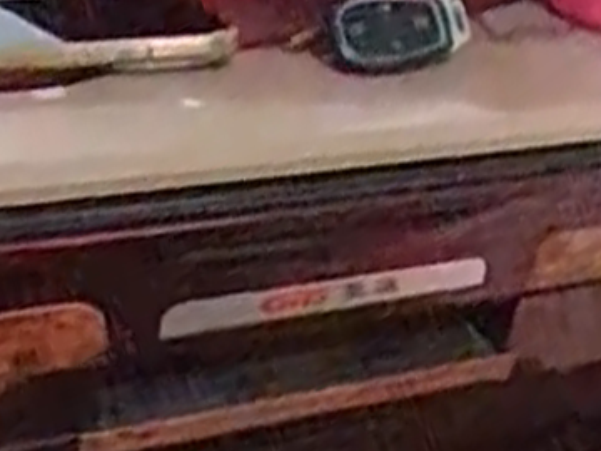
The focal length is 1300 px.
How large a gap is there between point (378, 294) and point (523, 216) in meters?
0.070

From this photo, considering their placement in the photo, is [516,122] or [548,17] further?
[548,17]

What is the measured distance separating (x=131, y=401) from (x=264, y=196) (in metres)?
0.100

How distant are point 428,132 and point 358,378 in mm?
110

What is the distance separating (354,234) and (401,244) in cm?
2.2

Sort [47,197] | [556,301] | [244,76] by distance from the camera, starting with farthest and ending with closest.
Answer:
[556,301] > [244,76] > [47,197]

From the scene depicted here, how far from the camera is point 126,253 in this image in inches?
18.40

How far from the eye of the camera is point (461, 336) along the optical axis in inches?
22.51

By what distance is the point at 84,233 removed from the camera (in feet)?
1.509

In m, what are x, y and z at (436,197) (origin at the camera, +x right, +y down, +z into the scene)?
(0.054, -0.011, 0.523)

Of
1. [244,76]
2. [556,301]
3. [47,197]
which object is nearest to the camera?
[47,197]

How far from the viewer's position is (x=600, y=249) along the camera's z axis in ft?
1.907

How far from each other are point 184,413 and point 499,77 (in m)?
0.196

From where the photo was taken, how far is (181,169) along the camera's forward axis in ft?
1.580

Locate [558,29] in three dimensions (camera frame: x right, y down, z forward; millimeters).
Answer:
(121, -93, 625)

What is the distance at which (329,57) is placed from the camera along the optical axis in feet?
1.775

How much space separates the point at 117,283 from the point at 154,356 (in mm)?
43

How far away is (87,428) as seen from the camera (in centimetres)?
50.9

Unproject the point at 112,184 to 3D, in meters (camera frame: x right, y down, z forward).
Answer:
(-0.068, -0.015, 0.467)

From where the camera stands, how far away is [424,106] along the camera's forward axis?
0.543 m

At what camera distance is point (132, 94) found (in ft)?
1.670

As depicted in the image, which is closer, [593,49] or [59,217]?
[59,217]
